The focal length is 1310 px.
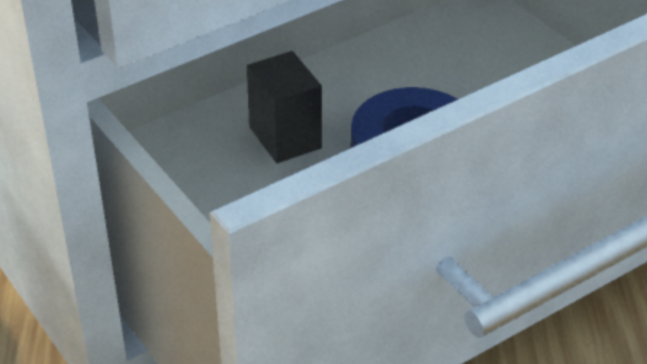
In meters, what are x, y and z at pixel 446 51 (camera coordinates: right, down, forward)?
(0.066, -0.071, 0.717)

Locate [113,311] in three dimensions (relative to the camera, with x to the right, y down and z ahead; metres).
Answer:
(-0.086, 0.053, 0.535)

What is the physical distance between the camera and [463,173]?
0.476 meters

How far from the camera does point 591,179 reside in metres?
0.531

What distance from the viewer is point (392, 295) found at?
1.623 feet

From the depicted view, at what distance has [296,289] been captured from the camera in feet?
1.500

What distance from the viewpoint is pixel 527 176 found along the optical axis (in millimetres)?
502

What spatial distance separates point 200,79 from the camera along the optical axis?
2.219 ft

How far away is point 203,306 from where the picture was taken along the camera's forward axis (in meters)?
0.475

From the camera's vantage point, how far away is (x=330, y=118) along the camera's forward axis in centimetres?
67.5

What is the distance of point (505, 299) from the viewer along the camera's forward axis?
483 mm
